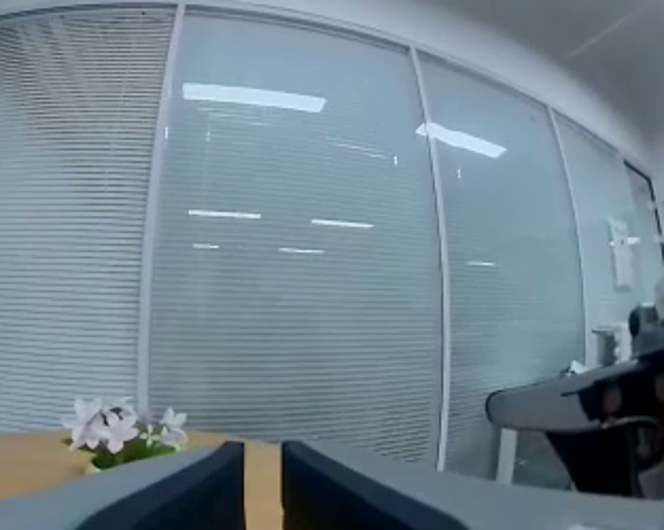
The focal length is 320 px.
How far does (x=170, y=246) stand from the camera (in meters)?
0.92

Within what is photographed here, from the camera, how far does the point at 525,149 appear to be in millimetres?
1705

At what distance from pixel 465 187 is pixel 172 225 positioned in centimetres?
123.9

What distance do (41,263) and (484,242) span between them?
172.1 centimetres

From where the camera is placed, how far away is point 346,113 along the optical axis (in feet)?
4.14

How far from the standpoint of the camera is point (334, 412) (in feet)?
3.39

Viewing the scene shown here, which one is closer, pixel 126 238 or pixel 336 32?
pixel 126 238

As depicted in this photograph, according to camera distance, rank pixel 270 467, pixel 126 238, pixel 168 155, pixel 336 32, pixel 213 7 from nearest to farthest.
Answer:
1. pixel 270 467
2. pixel 126 238
3. pixel 168 155
4. pixel 213 7
5. pixel 336 32

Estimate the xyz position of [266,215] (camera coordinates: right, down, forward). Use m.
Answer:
(-0.217, -0.170, 1.056)

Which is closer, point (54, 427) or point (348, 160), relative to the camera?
point (54, 427)

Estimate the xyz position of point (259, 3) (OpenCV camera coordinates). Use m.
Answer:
(-0.270, -1.205, 1.225)

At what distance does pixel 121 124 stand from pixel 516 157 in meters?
1.86

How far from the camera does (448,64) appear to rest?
159.2 centimetres

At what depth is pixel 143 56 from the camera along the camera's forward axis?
98.0cm

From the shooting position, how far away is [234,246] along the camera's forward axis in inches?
39.20

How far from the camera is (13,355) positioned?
25.60 inches

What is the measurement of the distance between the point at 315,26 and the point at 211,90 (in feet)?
2.07
